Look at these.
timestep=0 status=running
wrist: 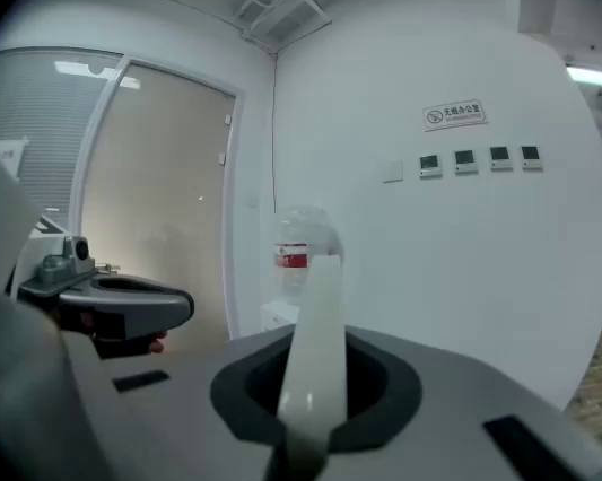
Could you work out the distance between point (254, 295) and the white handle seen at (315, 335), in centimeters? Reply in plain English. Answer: That's roughly 135.4cm.
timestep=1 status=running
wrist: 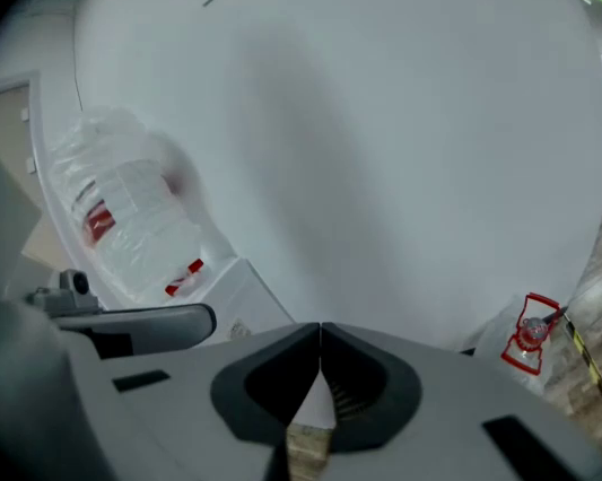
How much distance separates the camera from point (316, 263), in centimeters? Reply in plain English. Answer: I'd say 40.5cm.
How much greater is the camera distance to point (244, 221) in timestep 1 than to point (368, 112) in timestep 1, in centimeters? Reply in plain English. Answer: Point (244, 221) in timestep 1 is 18.1cm farther back.
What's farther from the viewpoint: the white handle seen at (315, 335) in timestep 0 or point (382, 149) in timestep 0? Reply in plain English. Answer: My answer is point (382, 149) in timestep 0.
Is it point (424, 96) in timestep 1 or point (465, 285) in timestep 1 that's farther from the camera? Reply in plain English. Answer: It's point (465, 285) in timestep 1.
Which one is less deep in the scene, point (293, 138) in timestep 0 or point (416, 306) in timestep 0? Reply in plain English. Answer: Point (416, 306) in timestep 0 is nearer.
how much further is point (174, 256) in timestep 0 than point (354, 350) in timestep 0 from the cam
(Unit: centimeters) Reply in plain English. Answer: About 96.0cm.
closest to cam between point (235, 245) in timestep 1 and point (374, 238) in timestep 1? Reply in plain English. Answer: That's point (374, 238) in timestep 1.
